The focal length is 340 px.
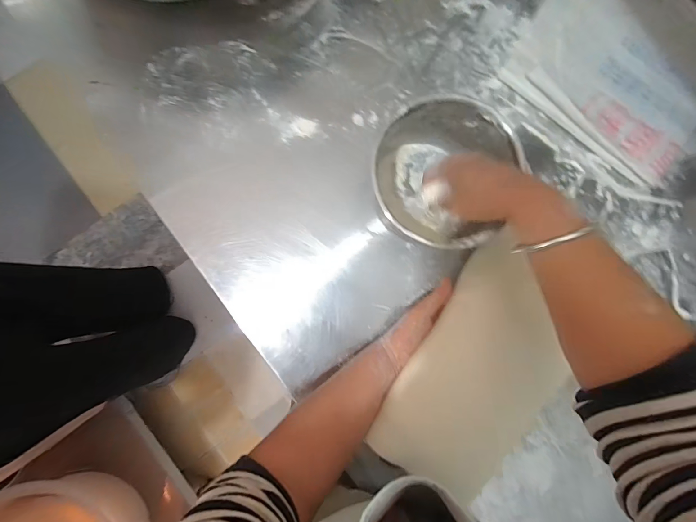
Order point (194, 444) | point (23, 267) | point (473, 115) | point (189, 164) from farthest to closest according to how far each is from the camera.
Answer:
point (194, 444) > point (23, 267) > point (189, 164) > point (473, 115)

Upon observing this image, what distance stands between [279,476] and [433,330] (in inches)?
8.63

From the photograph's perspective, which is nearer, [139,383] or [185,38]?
[185,38]

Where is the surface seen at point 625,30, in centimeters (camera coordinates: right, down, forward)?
(36.2, -30.1, 44.1)

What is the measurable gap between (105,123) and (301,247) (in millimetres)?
284

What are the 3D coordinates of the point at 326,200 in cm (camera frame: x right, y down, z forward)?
(-2.8, -8.0, 44.7)

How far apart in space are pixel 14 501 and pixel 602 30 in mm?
1584

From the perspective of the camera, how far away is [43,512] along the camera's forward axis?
2.627 ft

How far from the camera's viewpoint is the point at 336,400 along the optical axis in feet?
1.13

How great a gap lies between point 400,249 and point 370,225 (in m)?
0.05

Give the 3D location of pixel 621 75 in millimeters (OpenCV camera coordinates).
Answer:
(360, -243, 444)

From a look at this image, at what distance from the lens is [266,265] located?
438 millimetres

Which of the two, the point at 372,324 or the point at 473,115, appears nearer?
the point at 473,115

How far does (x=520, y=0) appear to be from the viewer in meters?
0.47

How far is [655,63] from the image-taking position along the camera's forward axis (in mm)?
438

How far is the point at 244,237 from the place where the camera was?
0.43 meters

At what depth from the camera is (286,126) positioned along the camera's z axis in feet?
1.45

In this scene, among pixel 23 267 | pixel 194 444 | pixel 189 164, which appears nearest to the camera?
pixel 189 164

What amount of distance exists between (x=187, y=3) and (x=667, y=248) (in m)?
0.71

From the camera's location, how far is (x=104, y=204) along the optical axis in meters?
1.16

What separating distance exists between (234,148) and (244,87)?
0.08 meters

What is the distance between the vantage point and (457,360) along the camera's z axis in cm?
39.7

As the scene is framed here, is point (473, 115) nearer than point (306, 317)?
Yes
